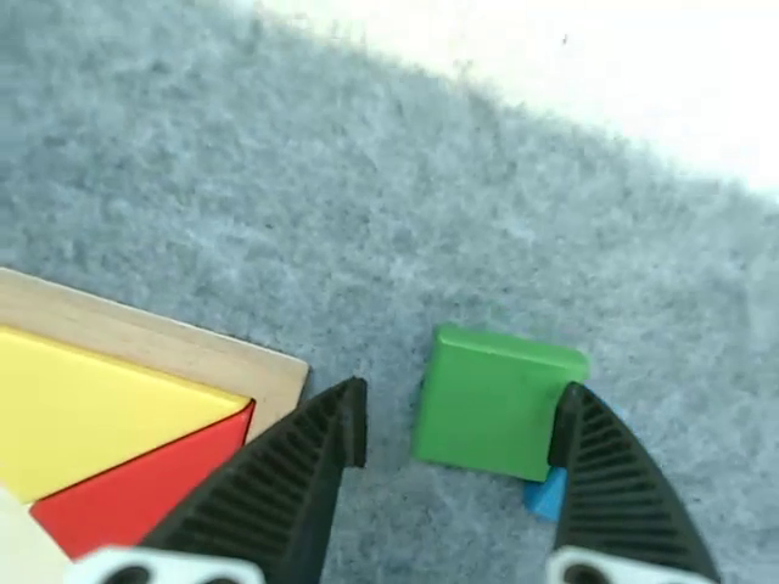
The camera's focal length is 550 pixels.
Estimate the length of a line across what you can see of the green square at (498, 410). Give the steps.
Physical size ≈ 3.4 cm
Opposite edges: (488, 469), (512, 338)
Apparent size = sqrt((512 - 488)^2 + (469 - 338)^2) = 133 px
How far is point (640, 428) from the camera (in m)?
0.14
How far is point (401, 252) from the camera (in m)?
0.13
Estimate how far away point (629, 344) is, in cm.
13.5
